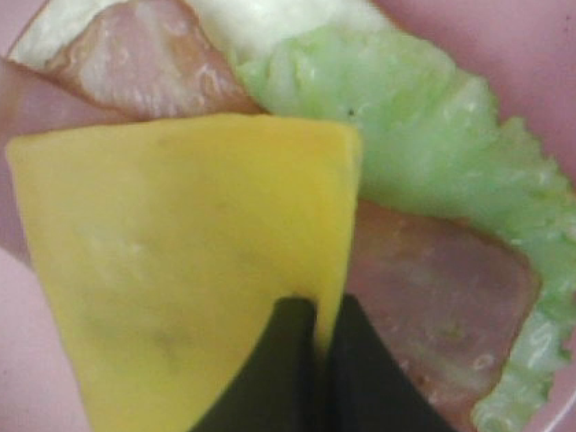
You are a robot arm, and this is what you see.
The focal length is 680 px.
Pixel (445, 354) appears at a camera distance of 15 cm.
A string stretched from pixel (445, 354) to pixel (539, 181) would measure 4 cm.
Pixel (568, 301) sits 15 cm from the camera.
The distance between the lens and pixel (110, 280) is 14 cm.
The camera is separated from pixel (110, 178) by 13 cm.
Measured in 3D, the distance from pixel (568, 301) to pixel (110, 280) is 10 cm.
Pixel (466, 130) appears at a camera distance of 14 cm.
